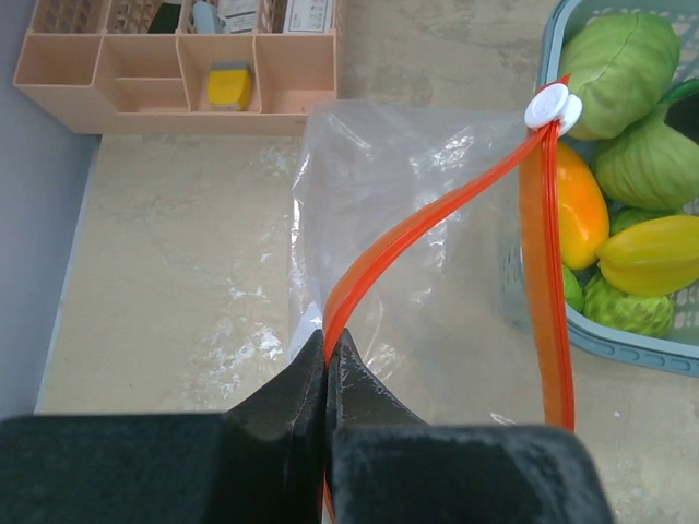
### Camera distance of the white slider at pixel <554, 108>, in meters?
0.132m

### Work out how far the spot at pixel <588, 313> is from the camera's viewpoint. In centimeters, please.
37.7cm

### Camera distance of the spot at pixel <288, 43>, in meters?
0.431m

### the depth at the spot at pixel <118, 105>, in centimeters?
46.5cm

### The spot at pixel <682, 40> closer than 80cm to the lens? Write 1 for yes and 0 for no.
1

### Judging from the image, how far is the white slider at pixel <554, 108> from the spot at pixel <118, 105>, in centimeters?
48.3cm

